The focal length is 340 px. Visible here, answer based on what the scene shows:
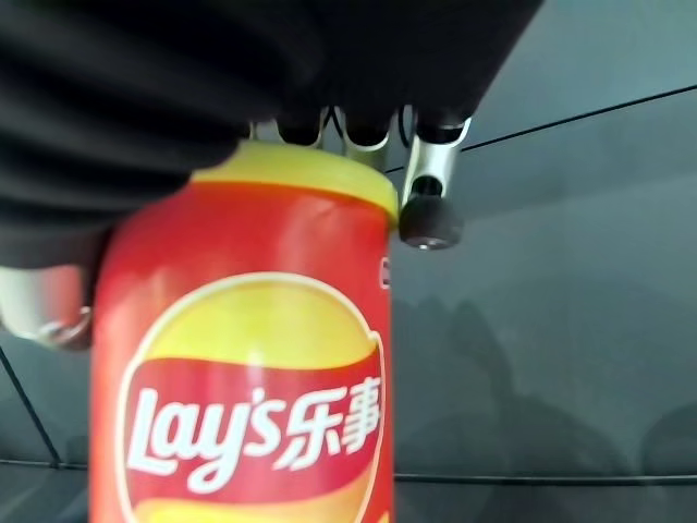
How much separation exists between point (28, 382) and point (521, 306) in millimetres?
443

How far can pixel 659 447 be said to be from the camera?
0.620ft

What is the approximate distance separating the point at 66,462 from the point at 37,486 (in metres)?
0.030

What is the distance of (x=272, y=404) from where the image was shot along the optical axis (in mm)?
58

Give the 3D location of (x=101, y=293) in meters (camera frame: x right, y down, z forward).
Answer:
(-0.043, 0.003, 0.065)

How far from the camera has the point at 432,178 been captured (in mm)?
100

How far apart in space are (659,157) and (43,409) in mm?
514

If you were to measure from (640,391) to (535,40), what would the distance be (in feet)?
0.604

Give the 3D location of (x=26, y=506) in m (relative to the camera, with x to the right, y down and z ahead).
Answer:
(-0.287, 0.214, 0.318)

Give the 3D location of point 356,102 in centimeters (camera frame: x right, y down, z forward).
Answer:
(0.4, -3.1, 6.2)

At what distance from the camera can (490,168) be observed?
0.558ft

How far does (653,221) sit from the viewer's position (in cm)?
15.8

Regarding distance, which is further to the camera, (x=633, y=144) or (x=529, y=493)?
(x=529, y=493)

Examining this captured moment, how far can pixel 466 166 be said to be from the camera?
173mm

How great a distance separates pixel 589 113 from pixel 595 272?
75 millimetres

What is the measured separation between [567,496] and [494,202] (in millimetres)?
178

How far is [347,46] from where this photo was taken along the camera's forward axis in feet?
0.160

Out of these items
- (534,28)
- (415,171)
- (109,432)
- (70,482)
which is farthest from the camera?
(70,482)

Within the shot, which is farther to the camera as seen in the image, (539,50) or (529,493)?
(529,493)

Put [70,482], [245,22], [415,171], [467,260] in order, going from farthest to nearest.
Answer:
[70,482] → [467,260] → [415,171] → [245,22]

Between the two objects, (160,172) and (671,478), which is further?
(671,478)

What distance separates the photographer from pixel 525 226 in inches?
6.88

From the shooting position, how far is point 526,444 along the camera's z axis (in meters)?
0.213
